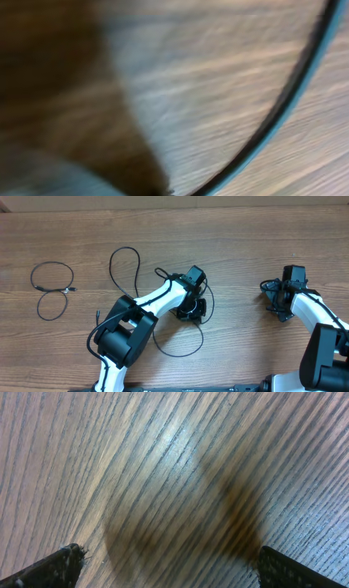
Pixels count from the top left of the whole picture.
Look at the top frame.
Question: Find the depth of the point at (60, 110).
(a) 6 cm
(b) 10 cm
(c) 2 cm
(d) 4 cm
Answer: a

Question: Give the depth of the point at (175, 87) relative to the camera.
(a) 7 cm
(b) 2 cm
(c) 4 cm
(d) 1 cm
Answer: a

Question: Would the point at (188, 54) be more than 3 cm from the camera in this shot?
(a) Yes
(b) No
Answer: a

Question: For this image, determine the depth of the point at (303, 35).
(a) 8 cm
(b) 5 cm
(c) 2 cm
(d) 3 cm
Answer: a

